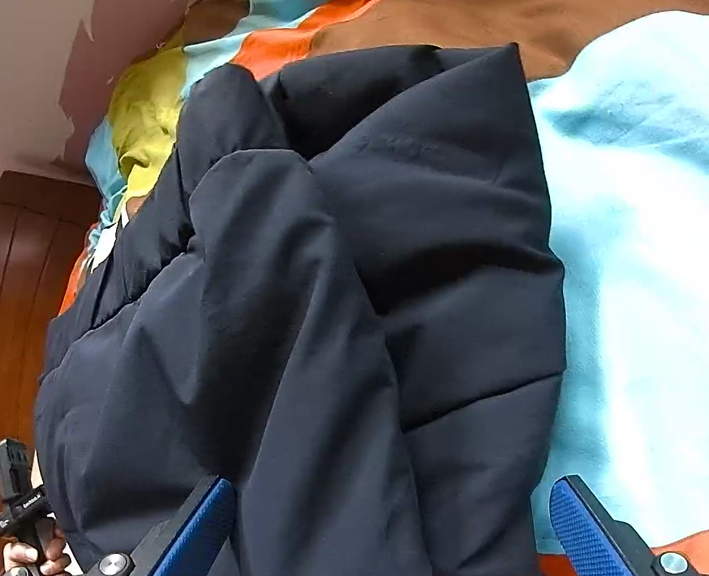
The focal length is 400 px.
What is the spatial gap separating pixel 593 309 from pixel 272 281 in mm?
105

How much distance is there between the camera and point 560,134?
6.11 inches

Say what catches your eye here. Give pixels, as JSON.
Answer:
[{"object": "jacket", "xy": [302, 338]}, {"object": "brown wooden panel", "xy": [2, 338]}]

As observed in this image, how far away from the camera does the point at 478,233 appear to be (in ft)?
0.381

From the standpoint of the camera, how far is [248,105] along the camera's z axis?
0.123 meters

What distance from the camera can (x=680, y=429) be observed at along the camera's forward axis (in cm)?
8.7

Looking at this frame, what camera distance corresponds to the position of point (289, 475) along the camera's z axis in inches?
3.50

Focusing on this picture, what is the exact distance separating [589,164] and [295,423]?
0.479 ft

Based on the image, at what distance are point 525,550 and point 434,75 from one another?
0.565ft

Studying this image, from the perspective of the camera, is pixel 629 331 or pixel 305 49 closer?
pixel 629 331

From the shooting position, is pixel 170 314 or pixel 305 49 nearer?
pixel 170 314

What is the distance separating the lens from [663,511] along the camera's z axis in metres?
0.081

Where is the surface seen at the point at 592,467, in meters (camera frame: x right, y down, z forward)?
(0.076, 0.055, 0.103)

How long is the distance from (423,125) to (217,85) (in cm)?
7.2

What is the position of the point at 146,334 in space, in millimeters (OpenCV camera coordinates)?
(-66, 12, 115)

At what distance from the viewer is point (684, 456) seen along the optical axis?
0.083 metres

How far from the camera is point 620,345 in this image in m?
0.111

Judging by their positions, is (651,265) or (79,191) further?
(79,191)
